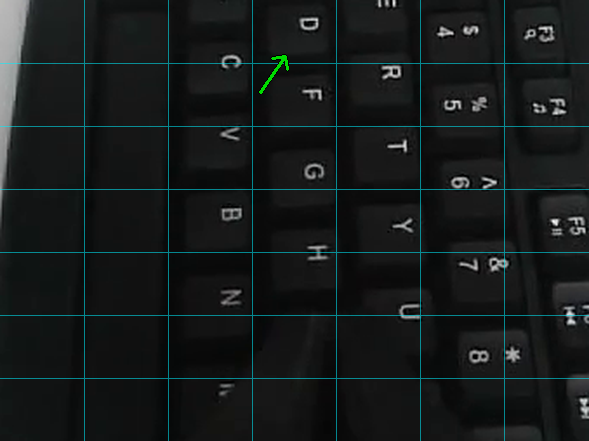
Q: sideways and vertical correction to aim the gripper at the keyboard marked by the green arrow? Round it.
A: Adjust 1cm left and 3cm up.
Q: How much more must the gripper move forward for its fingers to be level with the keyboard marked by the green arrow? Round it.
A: Still 10cm.
